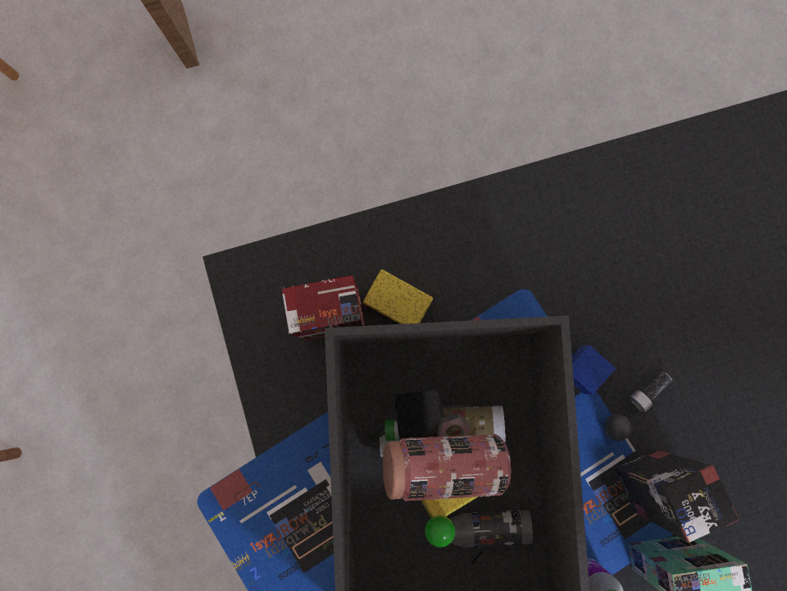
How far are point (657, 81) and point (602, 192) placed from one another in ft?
3.522

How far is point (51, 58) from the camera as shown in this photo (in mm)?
2070

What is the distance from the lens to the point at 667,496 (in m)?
0.911

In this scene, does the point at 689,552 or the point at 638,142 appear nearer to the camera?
the point at 689,552

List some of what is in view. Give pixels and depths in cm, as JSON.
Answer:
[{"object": "sponge", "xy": [397, 300], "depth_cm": 112.1}]

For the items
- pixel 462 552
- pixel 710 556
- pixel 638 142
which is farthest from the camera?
pixel 638 142

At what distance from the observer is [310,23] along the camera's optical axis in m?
2.081

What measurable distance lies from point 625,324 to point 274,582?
64.9 centimetres

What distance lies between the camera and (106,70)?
2067mm

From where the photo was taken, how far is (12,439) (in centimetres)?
196.0

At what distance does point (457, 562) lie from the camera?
1101 mm

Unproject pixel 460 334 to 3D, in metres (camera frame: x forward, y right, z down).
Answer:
(1.042, 0.093, 0.054)

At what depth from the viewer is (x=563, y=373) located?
36.26 inches

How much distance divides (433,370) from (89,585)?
1.310 meters

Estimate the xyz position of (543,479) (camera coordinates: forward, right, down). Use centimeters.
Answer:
(107.9, 21.6, 26.4)

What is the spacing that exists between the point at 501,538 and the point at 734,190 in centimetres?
63.8

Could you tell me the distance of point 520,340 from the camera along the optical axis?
1.136 m
